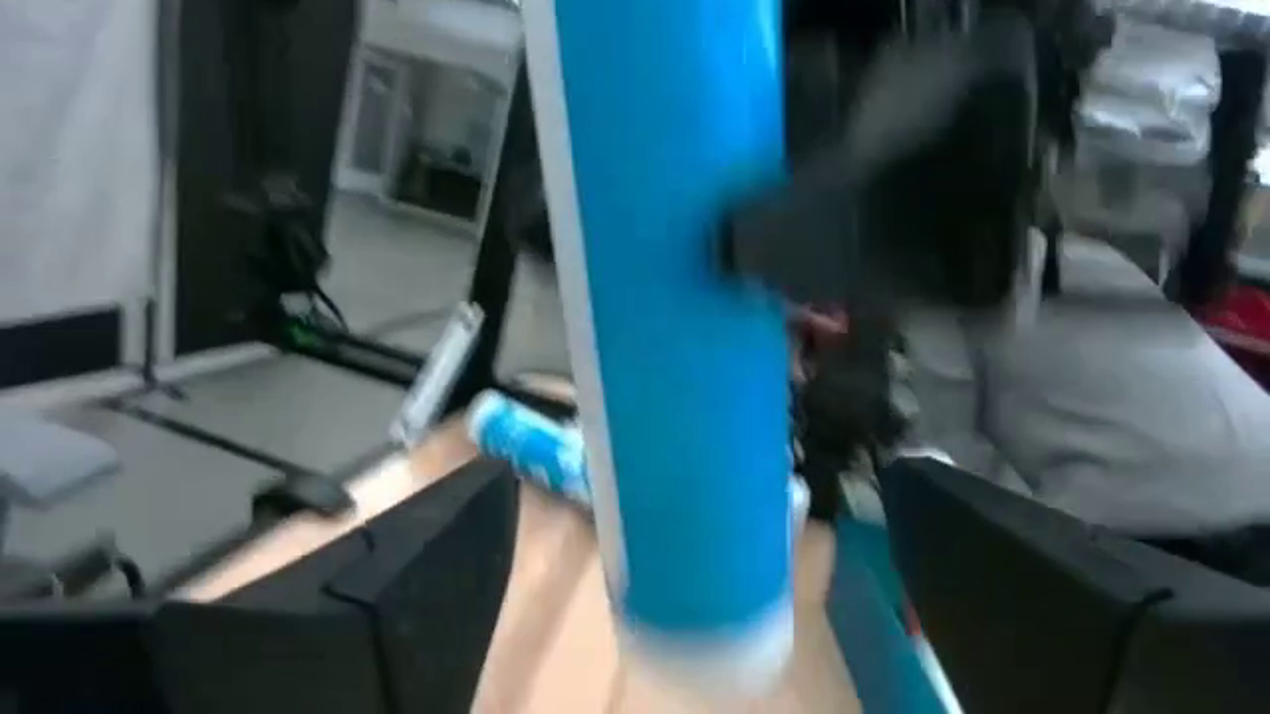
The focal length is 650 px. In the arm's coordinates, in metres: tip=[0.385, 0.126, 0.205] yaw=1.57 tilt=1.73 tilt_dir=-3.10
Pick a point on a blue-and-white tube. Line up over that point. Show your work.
Blue-and-white tube: pixel (655, 70)
Where the gripper would land: (699, 467)
Gap right in the picture ≈ -0.023 m
Gap up in the picture ≈ 0.007 m
Picture right, in the arm's axes = (cos(yaw), sin(yaw)) = (cos(1.57), sin(1.57)) = (0.001, 1.000)
Picture up, in the arm's axes = (-sin(yaw), cos(yaw)) = (-1.000, 0.001)
Move = gap right · picture right + gap up · picture up = -0.023 · (0.001, 1.000) + 0.007 · (-1.000, 0.001) = (-0.007, -0.023) m
Goal = tip + move = (0.385, 0.126) + (-0.007, -0.023) = (0.378, 0.103) m
Distance to move = √((-0.007)² + (-0.023)²) = 0.024 m
Lined up to begin with (within 0.02 m)? 0.024 ≥ 0.02, so no
